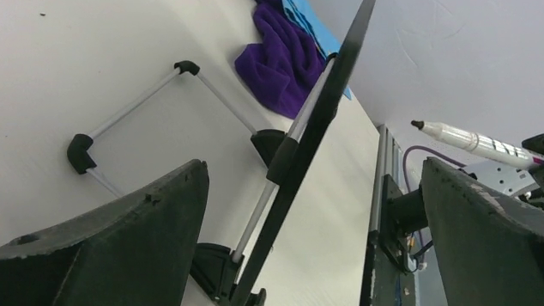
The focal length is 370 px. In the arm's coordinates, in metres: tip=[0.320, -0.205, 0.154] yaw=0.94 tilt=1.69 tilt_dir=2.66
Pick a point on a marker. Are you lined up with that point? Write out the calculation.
Marker: at (477, 143)
Where the gripper would land if it went straight down: (108, 279)
Offset right in the picture ≈ 0.052 m
Offset up in the picture ≈ 0.020 m
Picture right, in the arm's axes = (cos(yaw), sin(yaw)) = (cos(0.94), sin(0.94)) = (0.590, 0.808)
Picture up, in the arm's axes = (-sin(yaw), cos(yaw)) = (-0.808, 0.590)
Move = offset right × picture right + offset up × picture up = 0.052 × (0.590, 0.808) + 0.020 × (-0.808, 0.590) = (0.015, 0.054) m
Goal = tip + move = (0.320, -0.205) + (0.015, 0.054) = (0.335, -0.151) m
Length of the move = √(0.015² + 0.054²) = 0.056 m
Lined up (within 0.02 m)? 0.056 ≥ 0.02, so no
